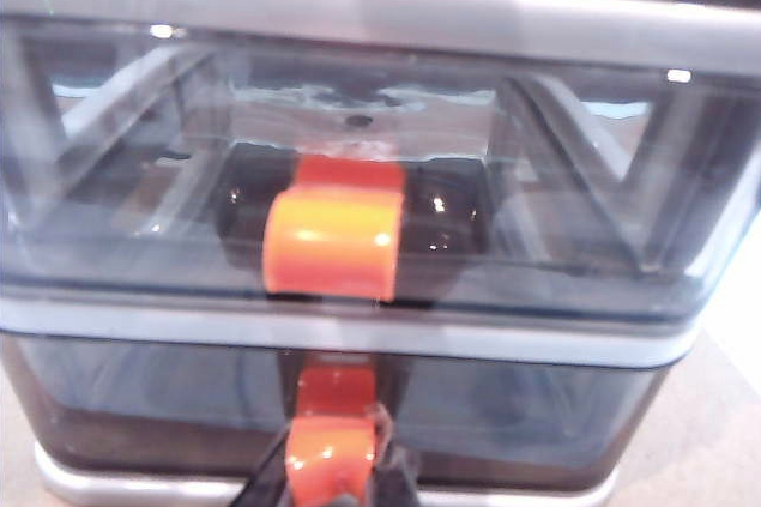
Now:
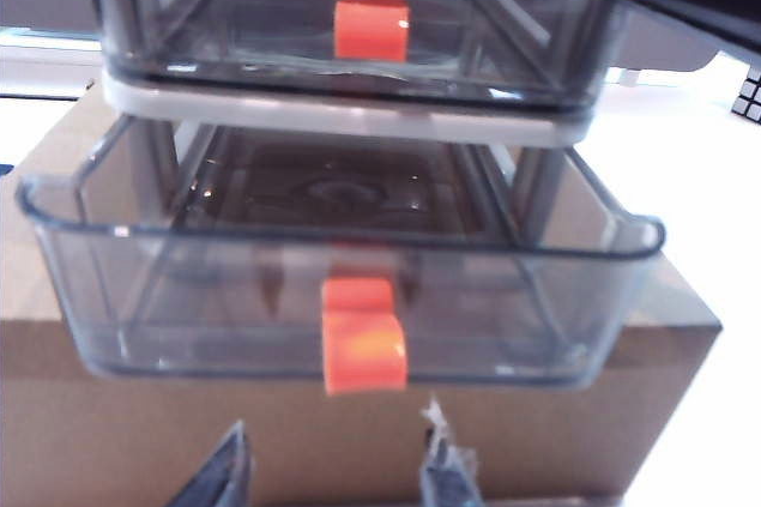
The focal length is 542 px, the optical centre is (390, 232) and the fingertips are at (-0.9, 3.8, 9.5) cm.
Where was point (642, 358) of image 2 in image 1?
out of view
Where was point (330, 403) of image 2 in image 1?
out of view
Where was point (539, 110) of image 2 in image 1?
[614, 321]
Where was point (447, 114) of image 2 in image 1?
[468, 321]
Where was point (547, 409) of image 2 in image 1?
out of view
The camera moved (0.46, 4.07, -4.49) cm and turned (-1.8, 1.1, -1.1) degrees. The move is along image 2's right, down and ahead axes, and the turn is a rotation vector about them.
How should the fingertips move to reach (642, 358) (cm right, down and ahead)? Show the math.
Same point in image 1: out of view, so can't triangulate
Estimated depth ~ 18.0 cm
Right of the camera = (x - centre x) * depth / focal length = (642 - 390) * 18.0 / 542 = 8.4 cm
Down from the camera = (y - centre y) * depth / focal length = (358 - 232) * 18.0 / 542 = 4.2 cm
From the fingertips = (right, down, depth) - fingertips = (8.4, 4.2, 18.0) - (-0.9, 3.8, 9.5) = (9.3, 0.4, 8.5) cm
Would closing now pinch that exact spot? no
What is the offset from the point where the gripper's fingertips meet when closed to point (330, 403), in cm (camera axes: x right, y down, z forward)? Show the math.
Same point in image 1: out of view, so can't triangulate
Estimated depth ~ 17.7 cm
Right of the camera = (x - centre x) * depth / focal length = (330 - 390) * 17.7 / 542 = -2.0 cm
Down from the camera = (y - centre y) * depth / focal length = (403 - 232) * 17.7 / 542 = 5.6 cm
From the fingertips = (right, down, depth) - fingertips = (-2.0, 5.6, 17.7) - (-0.9, 3.8, 9.5) = (-1.1, 1.8, 8.2) cm
Would closing now pinch that exact spot? no
